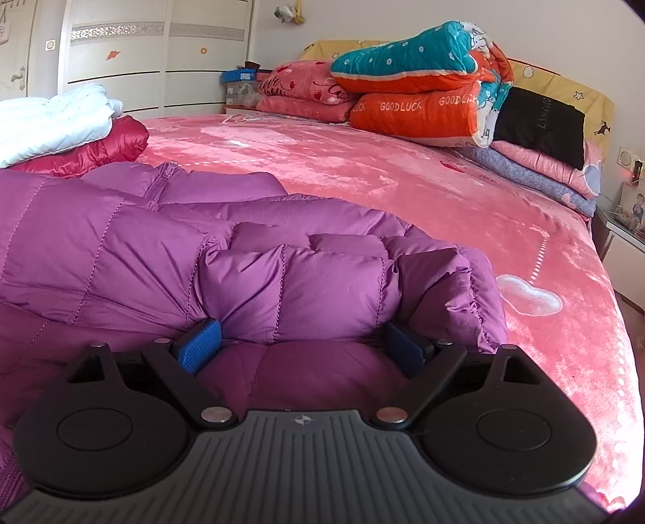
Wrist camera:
Point (361,33) or point (494,436), farther from camera?
point (361,33)

Which is the more faraway one, point (244,147) or point (455,137)?
point (455,137)

What is the depth value of point (346,173), in inches? Digits only.
20.3

